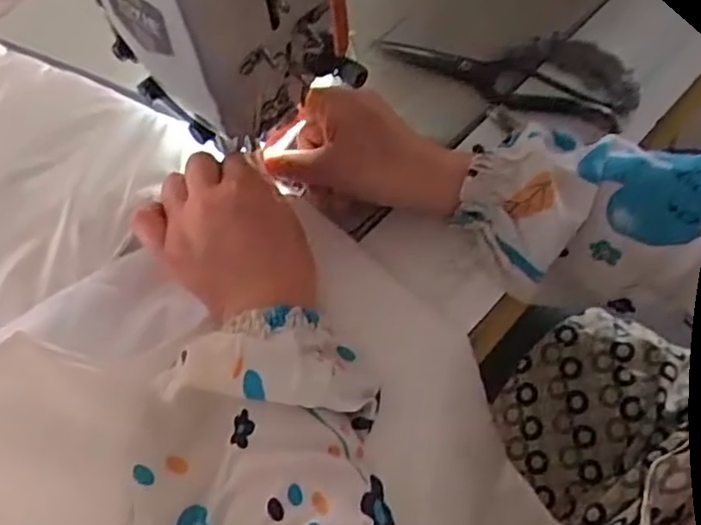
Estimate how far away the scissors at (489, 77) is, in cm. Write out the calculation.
Edges: (376, 40), (640, 101)
Actual size across the line of sight ≈ 21.1 cm
Size in the image = √((640 − 376)² + (101 − 40)²) = 271 px
Focal length ≈ 670 px
Depth = focal length × actual size ÷ size in the image = 670 × 21.1 ÷ 271 = 52.2 cm
